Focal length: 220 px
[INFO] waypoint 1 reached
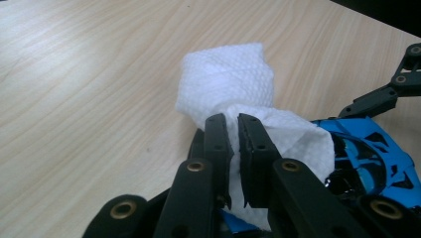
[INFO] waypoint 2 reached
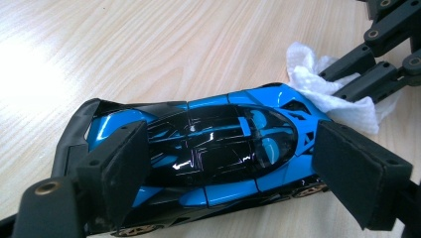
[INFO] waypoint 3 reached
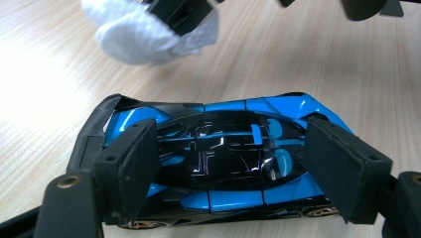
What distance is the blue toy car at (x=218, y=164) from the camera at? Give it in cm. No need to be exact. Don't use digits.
Nine centimetres.
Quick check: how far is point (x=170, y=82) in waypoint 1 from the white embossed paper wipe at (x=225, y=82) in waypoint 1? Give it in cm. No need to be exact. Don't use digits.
Eight centimetres.
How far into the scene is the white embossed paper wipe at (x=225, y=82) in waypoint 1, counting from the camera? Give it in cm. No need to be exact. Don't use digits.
Ten centimetres.
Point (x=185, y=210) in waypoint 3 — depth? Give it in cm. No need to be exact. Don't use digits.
Eight centimetres.
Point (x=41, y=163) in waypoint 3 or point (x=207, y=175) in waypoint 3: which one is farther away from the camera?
Point (x=41, y=163) in waypoint 3.
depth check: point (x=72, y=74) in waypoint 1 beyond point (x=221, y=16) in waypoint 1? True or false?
False.
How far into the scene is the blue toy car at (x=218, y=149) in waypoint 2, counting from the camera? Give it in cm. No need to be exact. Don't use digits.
Nine centimetres.
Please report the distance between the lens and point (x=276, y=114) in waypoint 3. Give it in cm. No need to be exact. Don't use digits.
Eleven centimetres.
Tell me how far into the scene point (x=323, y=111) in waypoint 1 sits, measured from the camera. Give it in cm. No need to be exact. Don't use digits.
Eighteen centimetres.
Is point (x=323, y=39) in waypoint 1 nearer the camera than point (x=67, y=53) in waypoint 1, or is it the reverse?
Point (x=67, y=53) in waypoint 1.
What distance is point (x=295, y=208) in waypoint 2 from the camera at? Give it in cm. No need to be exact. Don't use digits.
Twelve centimetres.
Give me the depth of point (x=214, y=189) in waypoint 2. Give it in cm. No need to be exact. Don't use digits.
Nine centimetres.
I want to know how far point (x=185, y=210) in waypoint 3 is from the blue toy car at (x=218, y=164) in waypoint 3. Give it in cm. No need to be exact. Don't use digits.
Two centimetres.
